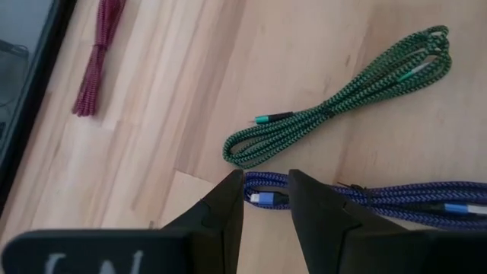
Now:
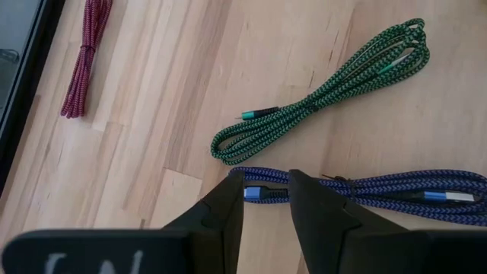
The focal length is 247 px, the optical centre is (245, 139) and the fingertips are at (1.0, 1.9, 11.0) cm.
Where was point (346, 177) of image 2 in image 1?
[362, 186]
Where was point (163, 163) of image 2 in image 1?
[174, 164]
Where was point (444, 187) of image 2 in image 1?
[466, 200]
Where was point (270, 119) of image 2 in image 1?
[285, 123]
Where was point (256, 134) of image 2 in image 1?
[270, 138]
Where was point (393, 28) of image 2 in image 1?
[414, 35]
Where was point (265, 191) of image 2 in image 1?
[279, 197]
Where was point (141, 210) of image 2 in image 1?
[150, 211]
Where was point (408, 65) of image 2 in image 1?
[429, 73]
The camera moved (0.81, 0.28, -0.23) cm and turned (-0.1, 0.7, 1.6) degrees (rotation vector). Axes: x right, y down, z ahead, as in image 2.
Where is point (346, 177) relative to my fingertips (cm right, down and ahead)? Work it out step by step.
Same point in image 1: (362, 186)
Lens distortion: small
Corrected for the turn = (362, 186) rotated by (0.1, -0.7, -1.6) degrees = (360, 182)
Parallax in x = 360 - 346 = 14 px
Pixels from centre = 360 - 245 = 115 px
Depth = (focal length · move right - pixels from centre · move ahead) / parallax = (247 · 0.81 - 115 · (-0.23)) / 14 = (200.07 - (-26.45)) / 14 = 226.52 / 14 = 16.2 cm
Right of the camera = (x - centre x) · depth / focal length = (346 - 245) · 16.2 / 247 = 6.6 cm
Down from the camera = (y - centre y) · depth / focal length = (177 - 139) · 16.2 / 247 = 2.5 cm
From the fingertips = (right, down, depth) - fingertips = (6.6, 2.5, 16.2) - (1.0, 1.9, 11.0) = (5.6, 0.6, 5.2) cm
Between the fingers? no
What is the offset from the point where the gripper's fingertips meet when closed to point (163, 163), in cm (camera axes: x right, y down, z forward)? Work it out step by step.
Same point in image 1: (174, 164)
Lens distortion: small
Corrected for the turn = (174, 164) rotated by (0.1, -0.7, -1.6) degrees = (171, 166)
Parallax in x = 171 - 163 = 8 px, too small to triangulate
Estimated depth ≈ 23.2 cm
Right of the camera = (x - centre x) · depth / focal length = (163 - 245) · 23.2 / 247 = -7.7 cm
Down from the camera = (y - centre y) · depth / focal length = (163 - 139) · 23.2 / 247 = 2.3 cm
From the fingertips = (right, down, depth) - fingertips = (-7.7, 2.3, 23.2) - (1.0, 1.9, 11.0) = (-8.7, 0.4, 12.2) cm
Between the fingers? no
